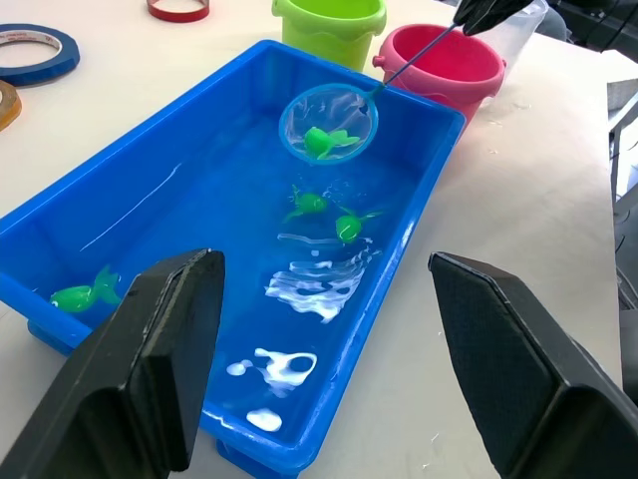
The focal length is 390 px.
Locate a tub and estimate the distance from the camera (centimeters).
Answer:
(150, 230), 26.2 centimeters

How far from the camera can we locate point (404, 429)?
20.6 centimetres

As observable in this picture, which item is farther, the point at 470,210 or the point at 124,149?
the point at 470,210

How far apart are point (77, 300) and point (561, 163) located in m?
0.46

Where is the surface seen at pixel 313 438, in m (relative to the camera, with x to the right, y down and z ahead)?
(-0.001, 0.072, 0.141)

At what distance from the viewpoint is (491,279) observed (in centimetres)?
7.4

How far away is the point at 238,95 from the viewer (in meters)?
0.32

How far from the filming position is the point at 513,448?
6.5 cm

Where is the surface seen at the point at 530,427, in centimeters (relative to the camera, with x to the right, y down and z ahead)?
(3.4, 3.0, 6.1)

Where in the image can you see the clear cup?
[519, 35]

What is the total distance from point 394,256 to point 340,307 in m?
0.06

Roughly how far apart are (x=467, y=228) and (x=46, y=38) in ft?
1.55

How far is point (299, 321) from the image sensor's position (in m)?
0.23

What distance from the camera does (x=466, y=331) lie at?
8.2cm

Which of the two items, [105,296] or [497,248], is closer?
[105,296]

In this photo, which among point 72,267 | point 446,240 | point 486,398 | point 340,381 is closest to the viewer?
point 486,398

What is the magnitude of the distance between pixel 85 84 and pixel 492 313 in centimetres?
43.6

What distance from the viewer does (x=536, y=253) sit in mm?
324

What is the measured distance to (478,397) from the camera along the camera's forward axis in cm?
7.6
